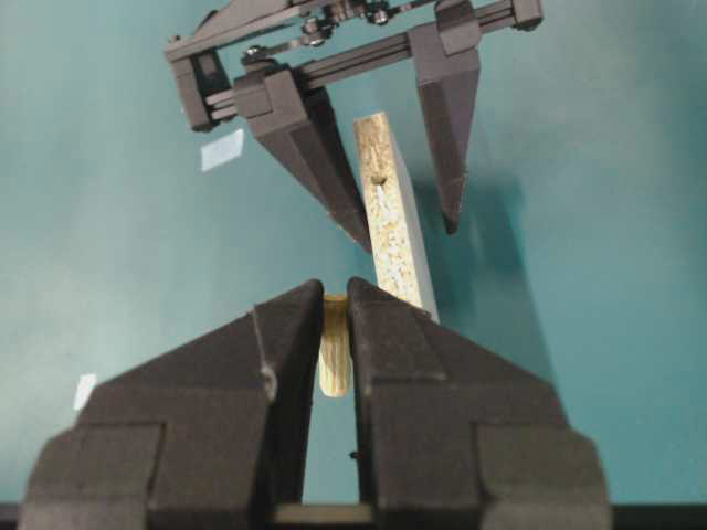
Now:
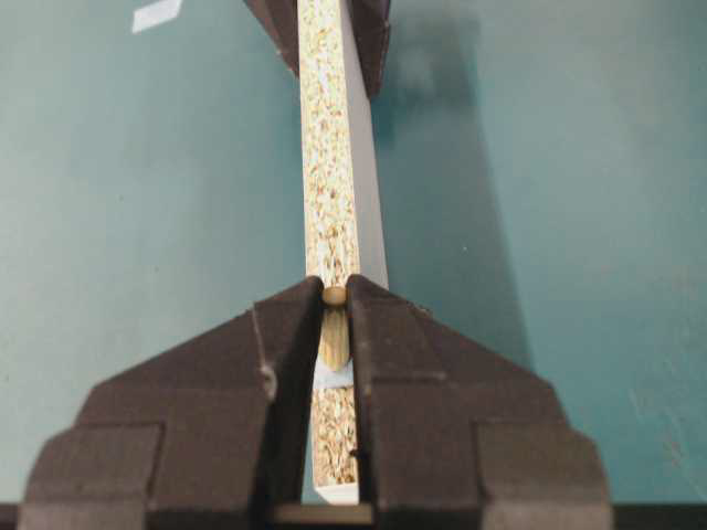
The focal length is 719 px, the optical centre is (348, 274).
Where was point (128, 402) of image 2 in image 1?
on the gripper
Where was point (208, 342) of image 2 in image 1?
on the gripper
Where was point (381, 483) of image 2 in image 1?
on the gripper
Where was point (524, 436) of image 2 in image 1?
on the gripper
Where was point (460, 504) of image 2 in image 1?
on the gripper
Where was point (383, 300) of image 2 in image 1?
on the gripper
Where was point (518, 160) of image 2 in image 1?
[566, 316]
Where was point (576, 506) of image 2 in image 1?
on the gripper
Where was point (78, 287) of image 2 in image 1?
hidden
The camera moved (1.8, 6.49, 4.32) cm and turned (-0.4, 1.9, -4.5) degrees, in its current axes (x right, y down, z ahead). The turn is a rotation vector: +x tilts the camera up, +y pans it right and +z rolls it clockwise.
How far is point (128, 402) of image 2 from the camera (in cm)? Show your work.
In image 1: it moves with the camera, so can't triangulate
Estimated depth ~ 8.9 cm
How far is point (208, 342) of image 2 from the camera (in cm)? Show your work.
In image 1: it moves with the camera, so can't triangulate
Estimated depth ~ 11.1 cm
